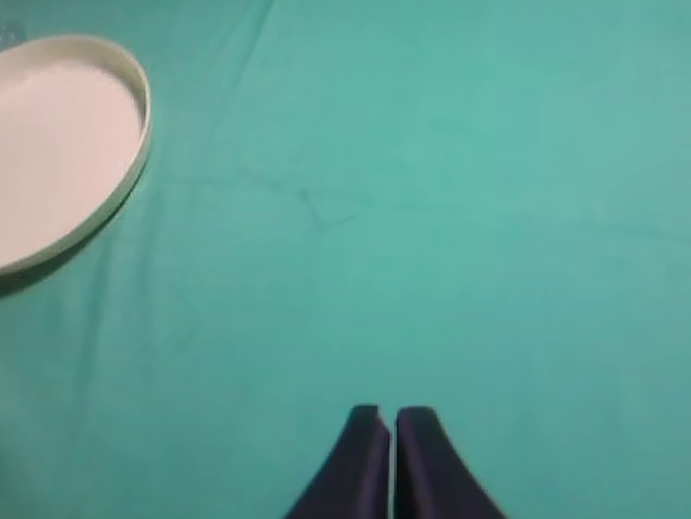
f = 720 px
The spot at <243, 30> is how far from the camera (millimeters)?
It's about 517 millimeters away.
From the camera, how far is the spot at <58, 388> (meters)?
Somewhere near 0.399 meters.
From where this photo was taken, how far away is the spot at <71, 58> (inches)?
Maybe 20.9 inches.
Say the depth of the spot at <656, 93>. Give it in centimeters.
Roughly 39.1 centimeters from the viewpoint.
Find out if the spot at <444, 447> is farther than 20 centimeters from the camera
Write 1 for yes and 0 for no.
0
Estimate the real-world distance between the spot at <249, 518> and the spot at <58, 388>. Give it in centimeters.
Roughly 13.6 centimeters in a straight line.
